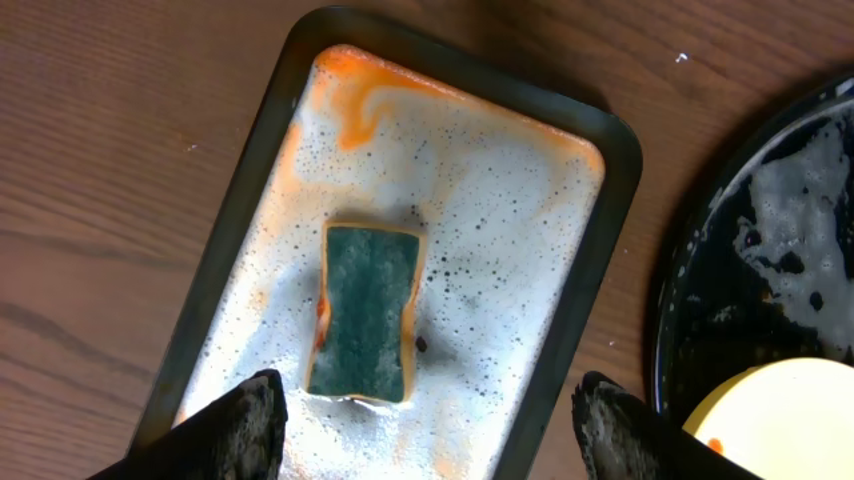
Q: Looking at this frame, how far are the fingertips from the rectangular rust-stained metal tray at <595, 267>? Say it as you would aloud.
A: one hundred eighty-seven millimetres
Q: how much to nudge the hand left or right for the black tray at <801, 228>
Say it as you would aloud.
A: right by two hundred twenty-three millimetres
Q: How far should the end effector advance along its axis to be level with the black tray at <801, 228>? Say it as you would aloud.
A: one hundred sixty-four millimetres
